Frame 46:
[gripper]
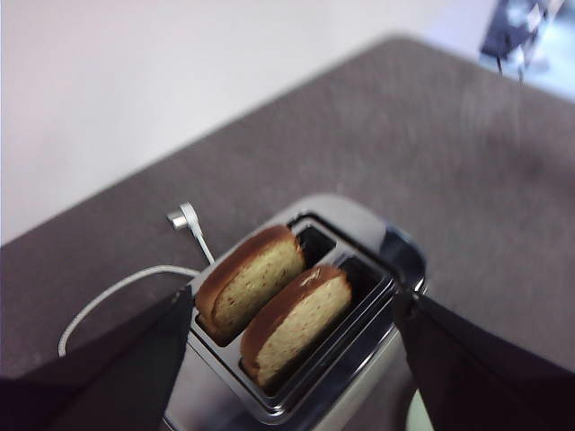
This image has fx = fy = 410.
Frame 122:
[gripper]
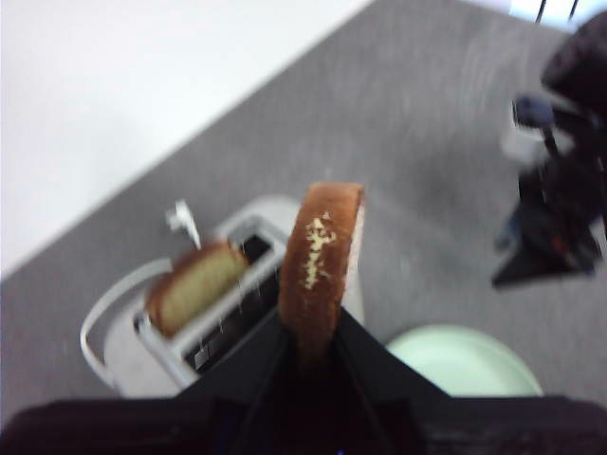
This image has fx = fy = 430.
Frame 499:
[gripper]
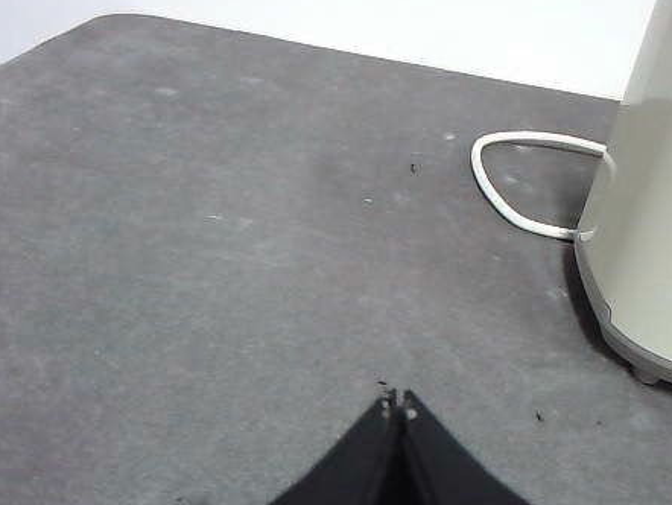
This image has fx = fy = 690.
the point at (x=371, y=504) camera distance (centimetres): 9.5
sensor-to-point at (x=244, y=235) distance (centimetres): 41.5
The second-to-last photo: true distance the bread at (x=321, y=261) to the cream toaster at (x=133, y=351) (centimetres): 36.5
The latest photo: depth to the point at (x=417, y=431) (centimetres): 10.9
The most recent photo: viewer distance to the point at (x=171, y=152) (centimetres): 49.9
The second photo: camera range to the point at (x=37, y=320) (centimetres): 65.5
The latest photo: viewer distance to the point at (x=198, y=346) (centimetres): 32.6
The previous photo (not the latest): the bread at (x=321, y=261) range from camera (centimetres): 10.2
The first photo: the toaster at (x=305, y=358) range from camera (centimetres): 30.4
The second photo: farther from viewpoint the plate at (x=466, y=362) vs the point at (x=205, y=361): plate at (x=466, y=362)
